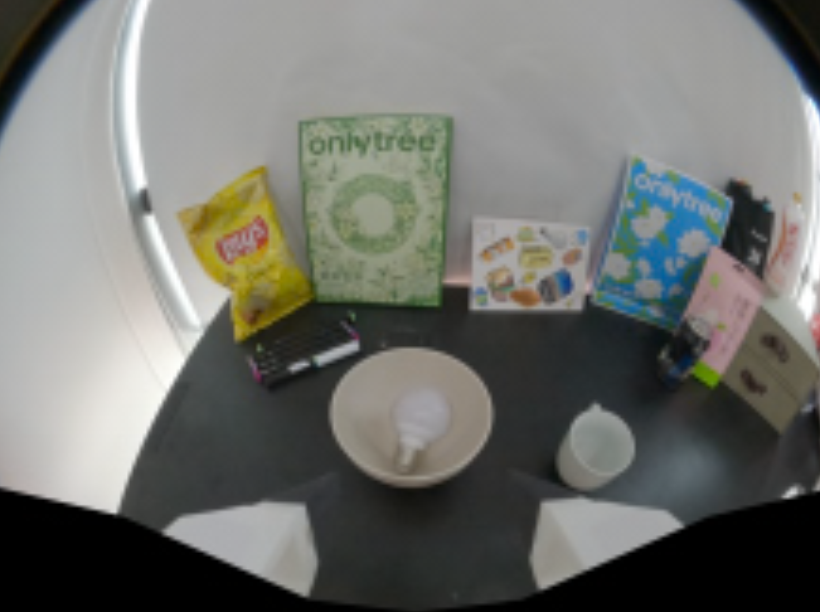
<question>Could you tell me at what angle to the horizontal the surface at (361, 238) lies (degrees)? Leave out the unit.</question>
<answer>84</answer>
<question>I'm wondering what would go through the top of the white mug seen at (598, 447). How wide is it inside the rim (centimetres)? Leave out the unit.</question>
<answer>7.0</answer>
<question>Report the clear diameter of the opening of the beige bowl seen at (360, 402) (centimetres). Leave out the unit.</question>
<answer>14.0</answer>
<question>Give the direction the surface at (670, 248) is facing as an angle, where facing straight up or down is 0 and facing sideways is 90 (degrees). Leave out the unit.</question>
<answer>89</answer>
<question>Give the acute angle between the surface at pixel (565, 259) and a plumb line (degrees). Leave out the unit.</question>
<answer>21</answer>
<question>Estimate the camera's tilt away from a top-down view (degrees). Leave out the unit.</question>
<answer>52</answer>
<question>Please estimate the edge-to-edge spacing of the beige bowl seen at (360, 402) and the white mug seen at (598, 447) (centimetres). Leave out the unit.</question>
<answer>7.0</answer>
